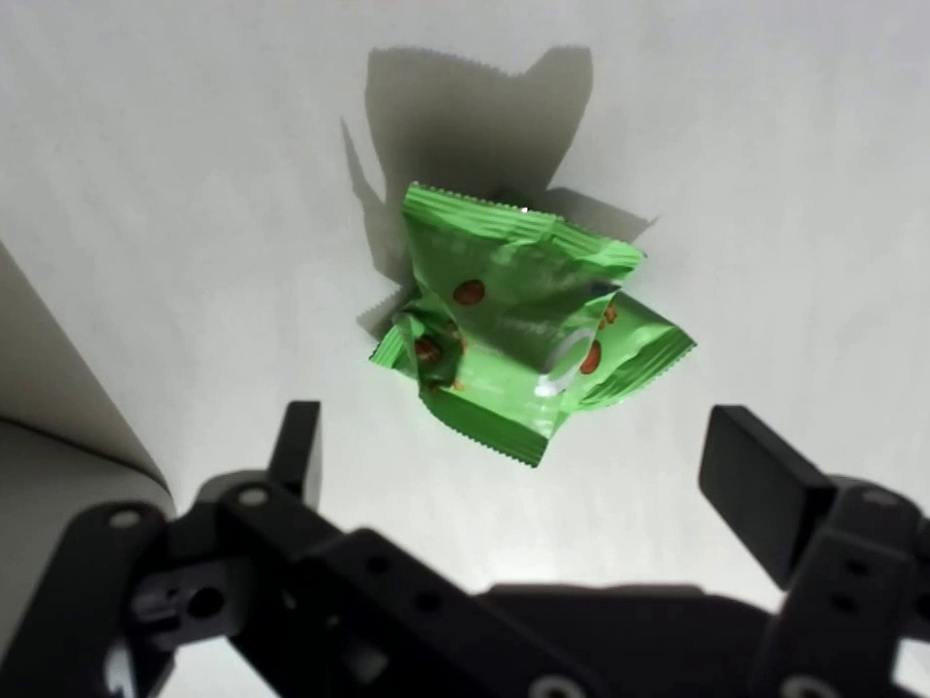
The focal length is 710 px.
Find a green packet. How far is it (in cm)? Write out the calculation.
Position in the image: (512, 350)
Edges: (480, 442), (568, 223)
Size in pixels = sqrt((568 - 480)^2 + (442 - 223)^2) = 236 px
Physical size: about 9.1 cm
Distance = focal length * physical size / size in pixels = 710 * 9.1 / 236 = 27.4 cm
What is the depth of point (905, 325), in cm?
33.4
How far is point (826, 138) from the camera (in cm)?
27.4
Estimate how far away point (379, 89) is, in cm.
24.4
